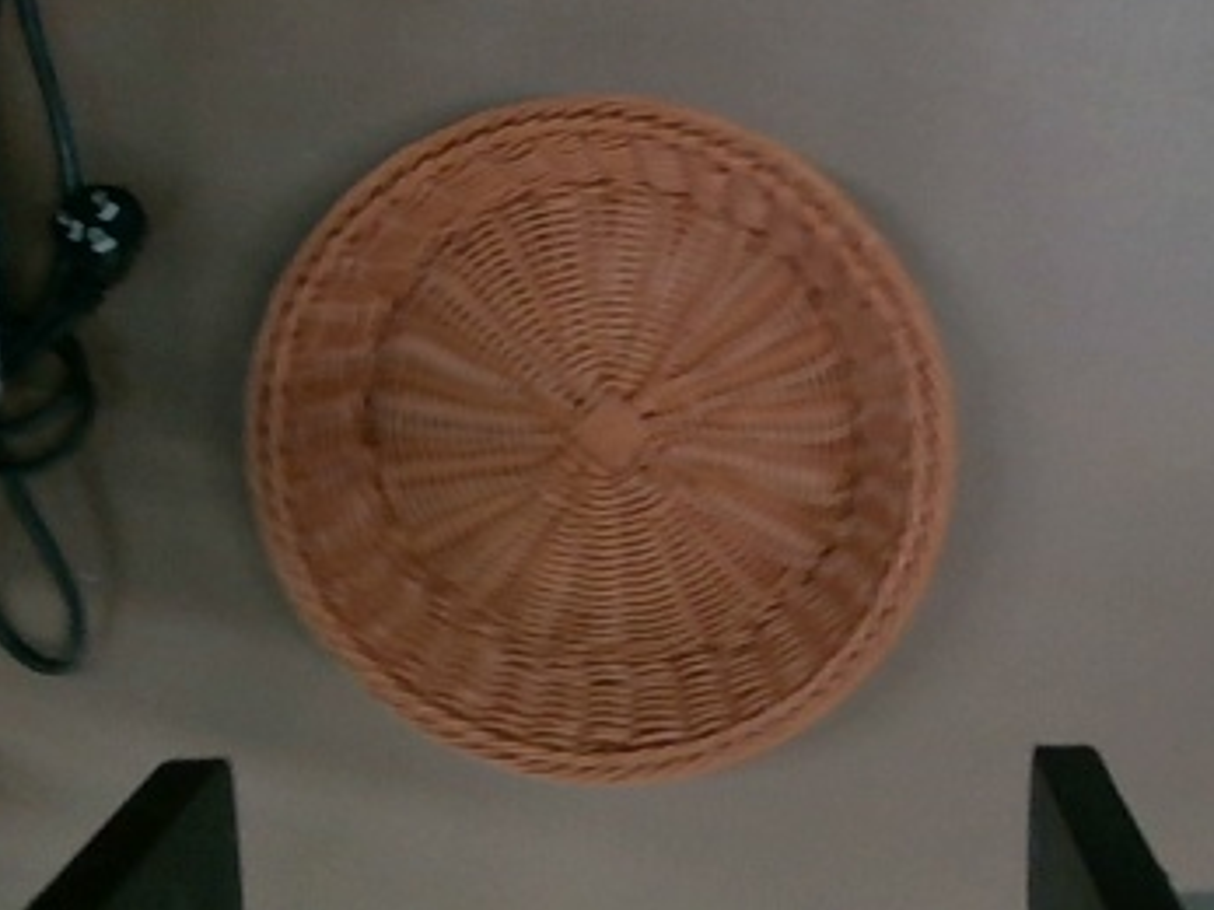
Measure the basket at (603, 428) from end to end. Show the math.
Real size: about 29.4 cm
Opposite edges: (250, 439), (953, 439)
Size in the image = 953 - 250 = 703 px
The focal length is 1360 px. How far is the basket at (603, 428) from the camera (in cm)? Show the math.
Depth = focal length * real size / size in the image = 1360 * 29.4 / 703 = 56.9 cm
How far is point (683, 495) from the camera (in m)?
0.612
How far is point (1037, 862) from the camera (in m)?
0.145
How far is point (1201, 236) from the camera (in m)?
0.600
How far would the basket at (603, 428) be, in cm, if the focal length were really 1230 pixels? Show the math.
Depth = focal length * real size / size in the image = 1230 * 29.4 / 703 = 51.4 cm
